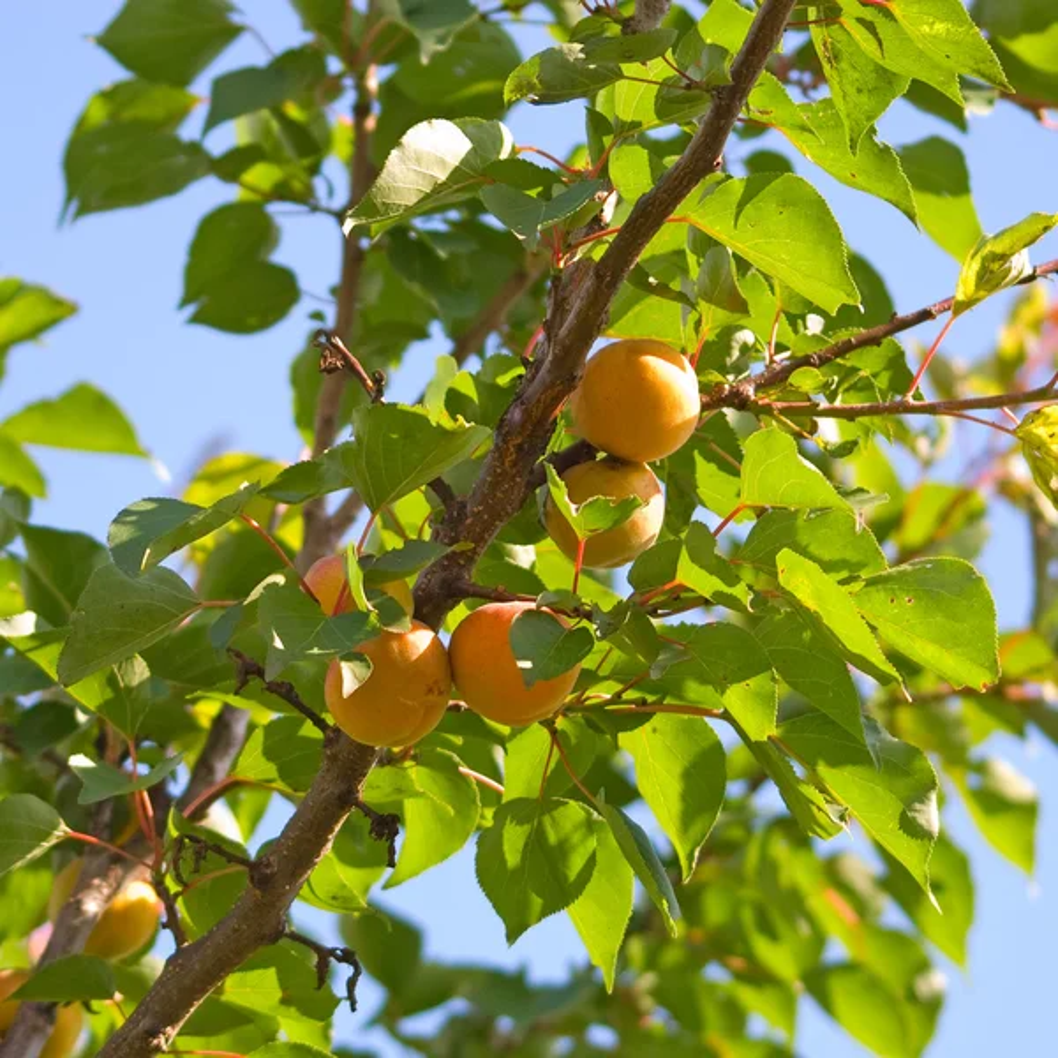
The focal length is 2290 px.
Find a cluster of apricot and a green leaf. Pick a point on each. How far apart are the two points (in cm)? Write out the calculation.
Cluster of apricot: pixel (482, 651), depth ~ 75.2 cm
Green leaf: pixel (875, 785), depth ~ 78.2 cm
Difference in the image plane ~ 14.2 cm
Depth difference = 78.2 - 75.2 = 3.0 cm
Straight-line distance = sqrt(difference in the image plane**2 + depth difference**2) = sqrt(14.2**2 + 3.0**2) = 14.5 cm
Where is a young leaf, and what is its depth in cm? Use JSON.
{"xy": [780, 233], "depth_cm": 77.0}
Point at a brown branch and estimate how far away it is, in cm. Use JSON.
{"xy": [274, 688], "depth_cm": 79.7}
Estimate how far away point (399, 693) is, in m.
0.738
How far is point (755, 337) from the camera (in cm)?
85.8
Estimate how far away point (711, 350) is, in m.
0.841
